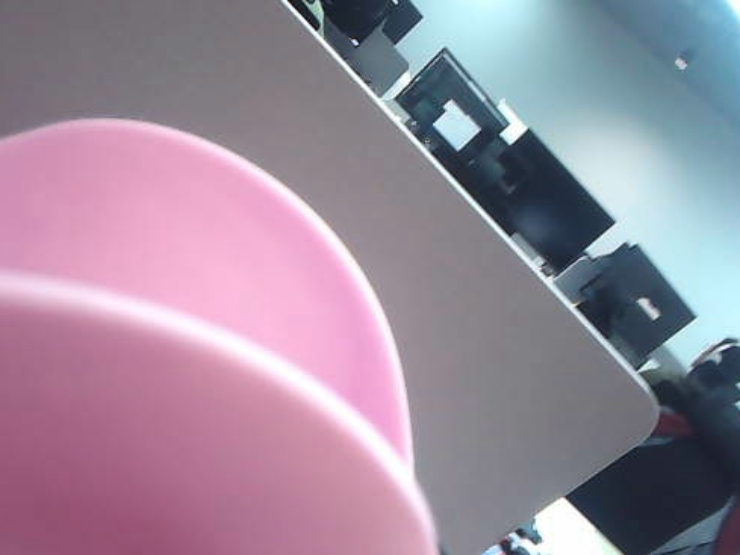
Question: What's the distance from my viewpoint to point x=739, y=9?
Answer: 4.248 metres

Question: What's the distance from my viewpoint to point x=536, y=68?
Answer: 4.965 metres

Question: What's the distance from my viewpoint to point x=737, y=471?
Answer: 1.921 metres

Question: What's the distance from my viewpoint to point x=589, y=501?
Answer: 2.044 metres

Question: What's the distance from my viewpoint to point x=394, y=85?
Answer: 3.586 metres

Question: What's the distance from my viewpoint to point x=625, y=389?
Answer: 0.567 metres

